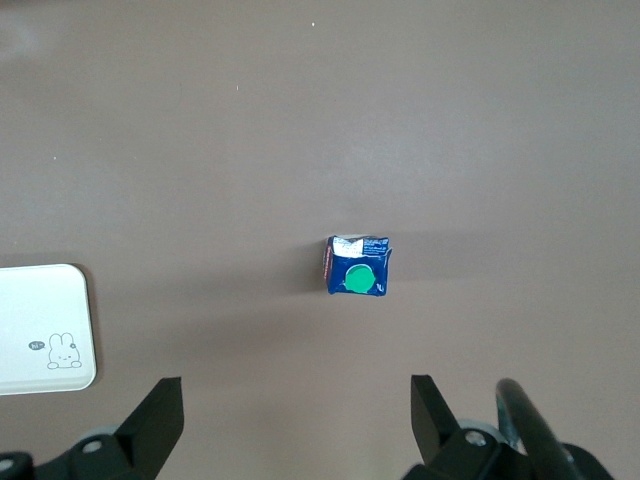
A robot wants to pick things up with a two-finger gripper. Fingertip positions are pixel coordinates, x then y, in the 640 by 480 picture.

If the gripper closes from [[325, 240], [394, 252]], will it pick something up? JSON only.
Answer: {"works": true}

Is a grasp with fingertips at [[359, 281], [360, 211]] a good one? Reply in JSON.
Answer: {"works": false, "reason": "finger_hits_object"}

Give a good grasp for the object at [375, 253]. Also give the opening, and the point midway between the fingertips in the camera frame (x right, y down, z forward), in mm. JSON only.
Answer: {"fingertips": [[322, 261], [394, 266]], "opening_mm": 87, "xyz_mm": [44, 27, 469]}

